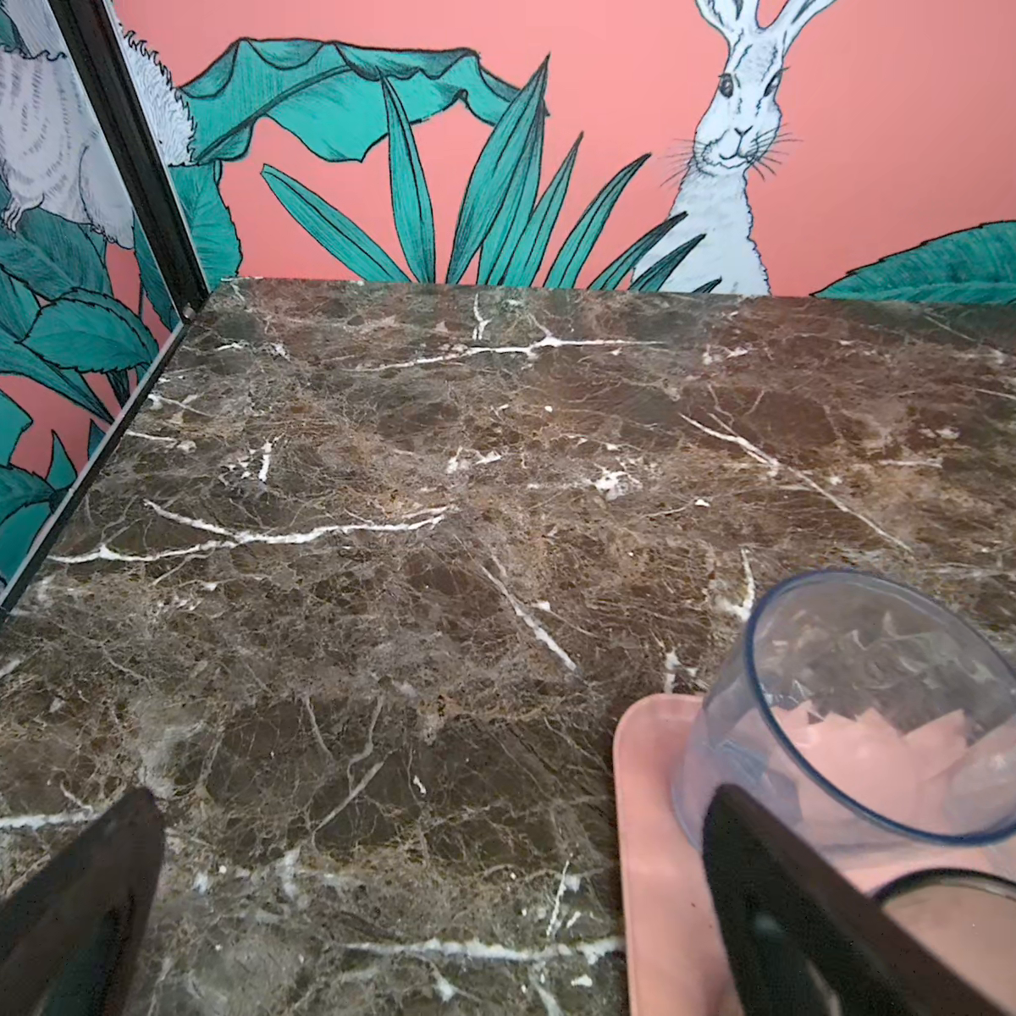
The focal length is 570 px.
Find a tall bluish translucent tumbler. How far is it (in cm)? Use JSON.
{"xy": [920, 746], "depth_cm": 20.5}
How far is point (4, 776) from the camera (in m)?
0.317
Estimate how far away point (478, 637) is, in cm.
35.3
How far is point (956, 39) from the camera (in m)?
0.421
